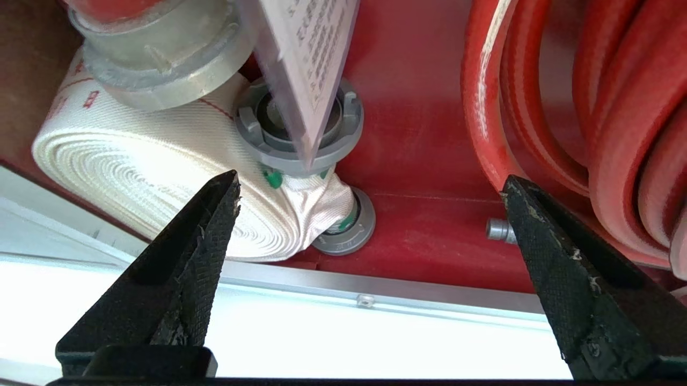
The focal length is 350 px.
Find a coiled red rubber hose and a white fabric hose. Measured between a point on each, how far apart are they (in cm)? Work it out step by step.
Coiled red rubber hose: pixel (630, 57), depth ~ 14.1 cm
White fabric hose: pixel (134, 158), depth ~ 27.2 cm
Offset in the image plane ~ 28.7 cm
Depth offset = 27.2 - 14.1 = 13.1 cm
Straight-line distance = sqrt(offset in the image plane**2 + depth offset**2) = sqrt(28.7**2 + 13.1**2) = 31.5 cm
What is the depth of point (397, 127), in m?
0.39
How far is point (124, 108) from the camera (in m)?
0.24
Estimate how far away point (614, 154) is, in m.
0.15
